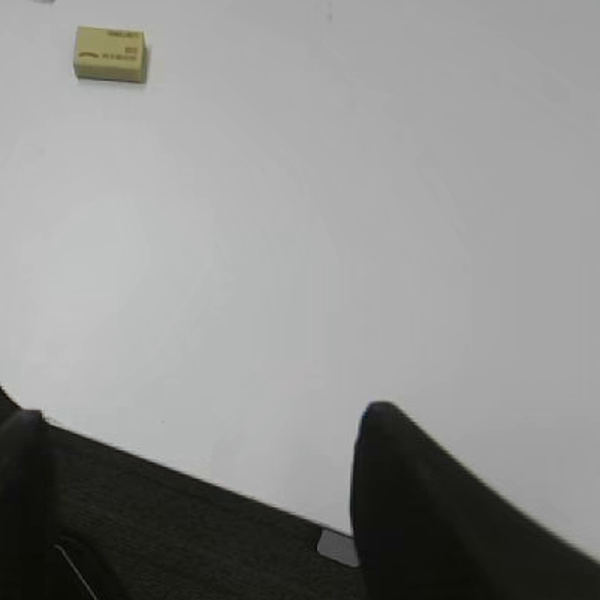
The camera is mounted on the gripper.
(1) To grasp the small yellow rectangular eraser, what opening width is needed? (Unit: cm) Leave out the unit.
Solution: 2.2
(2) Next: overall length of the small yellow rectangular eraser. (Unit: cm) Leave out the unit.
Solution: 3.2
